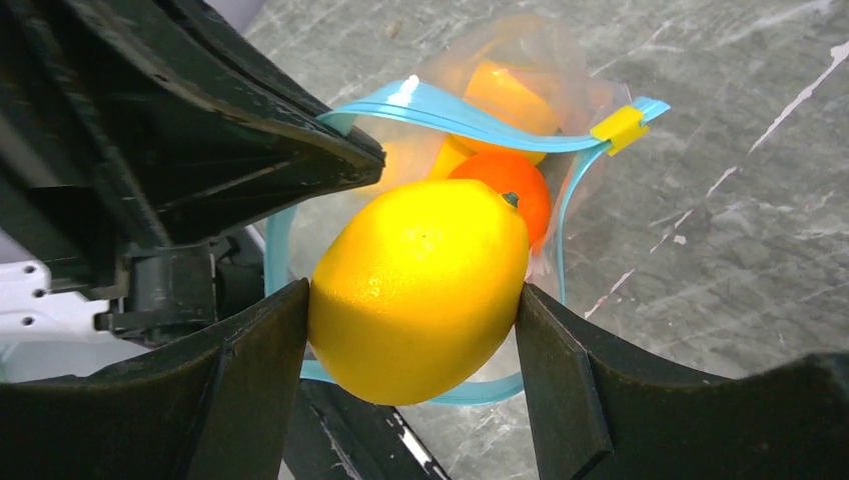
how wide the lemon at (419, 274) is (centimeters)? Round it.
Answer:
6 centimeters.
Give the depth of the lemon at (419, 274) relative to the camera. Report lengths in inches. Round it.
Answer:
5 inches.
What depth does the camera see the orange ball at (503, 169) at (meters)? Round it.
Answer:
0.29 meters.
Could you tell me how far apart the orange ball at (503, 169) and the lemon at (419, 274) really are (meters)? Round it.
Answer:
0.19 meters.
